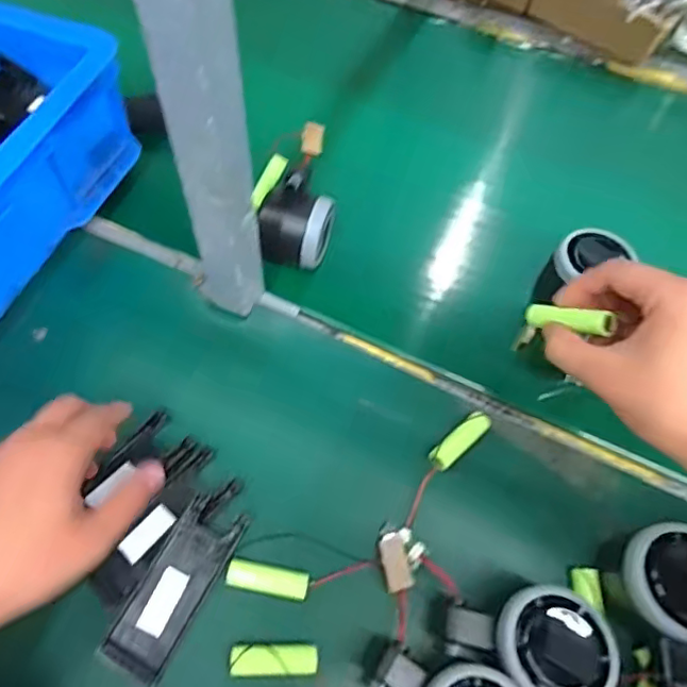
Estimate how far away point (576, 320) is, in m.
0.338
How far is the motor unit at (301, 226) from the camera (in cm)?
47.2
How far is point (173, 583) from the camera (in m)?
0.357
